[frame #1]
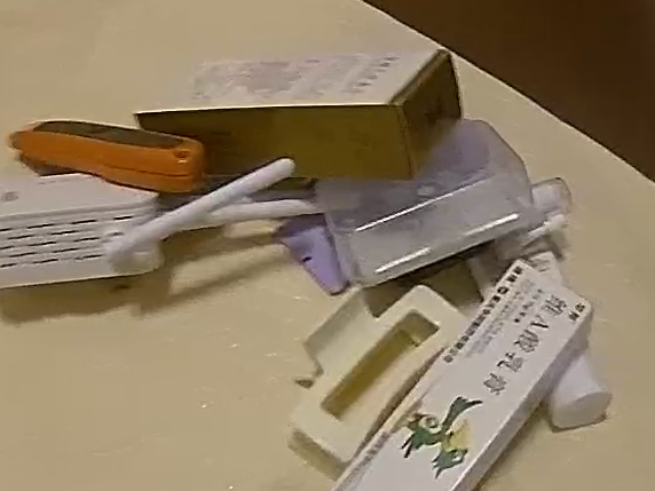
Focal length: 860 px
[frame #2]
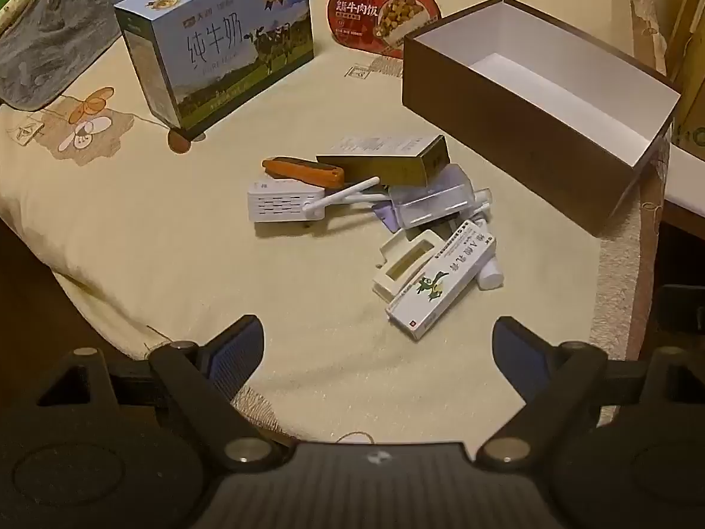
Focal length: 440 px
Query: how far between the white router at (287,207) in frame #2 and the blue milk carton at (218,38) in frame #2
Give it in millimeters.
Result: Approx. 279 mm.
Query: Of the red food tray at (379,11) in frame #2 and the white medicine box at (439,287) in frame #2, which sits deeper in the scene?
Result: The red food tray.
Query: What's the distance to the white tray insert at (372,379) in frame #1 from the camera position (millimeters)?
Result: Approx. 347 mm.
